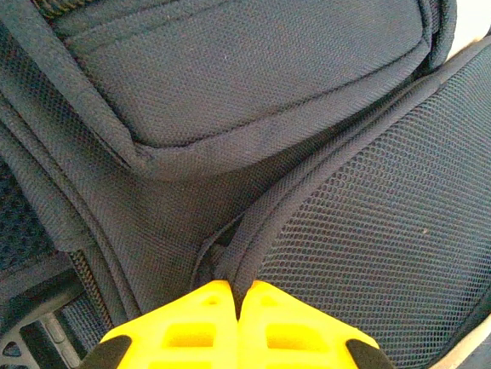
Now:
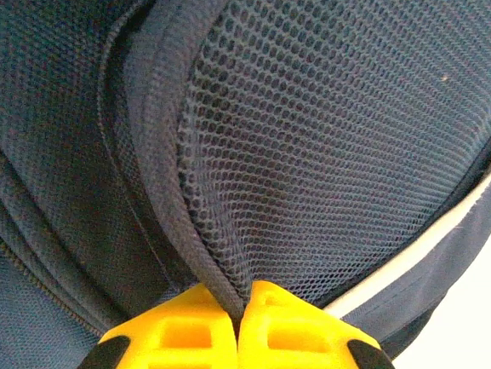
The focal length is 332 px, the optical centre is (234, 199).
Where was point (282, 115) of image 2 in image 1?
[359, 277]
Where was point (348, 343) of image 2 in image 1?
on the gripper
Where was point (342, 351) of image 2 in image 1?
on the gripper
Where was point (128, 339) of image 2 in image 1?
on the gripper
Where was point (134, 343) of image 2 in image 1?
on the gripper
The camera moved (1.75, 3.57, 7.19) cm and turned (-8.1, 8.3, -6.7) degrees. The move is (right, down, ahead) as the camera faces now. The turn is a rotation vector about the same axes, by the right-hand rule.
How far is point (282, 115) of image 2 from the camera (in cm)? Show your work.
In image 1: (359, 277)
Lens distortion: small
Corrected for the turn = (359, 277) rotated by (8.1, -8.3, 6.7) degrees = (298, 237)
Disparity in y = 237 - 115 = 122 px
Pixels from centre = 237 - 199 = 38 px
Depth = (focal length · move down - pixels from centre · move ahead) / disparity = (332 · 3.57 - 38 · 7.19) / 122 = (1185.24 - 273.22) / 122 = 912.02 / 122 = 7.5 cm
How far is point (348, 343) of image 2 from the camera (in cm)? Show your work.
In image 1: it moves with the camera, so can't triangulate
Estimated depth ≈ 6.3 cm
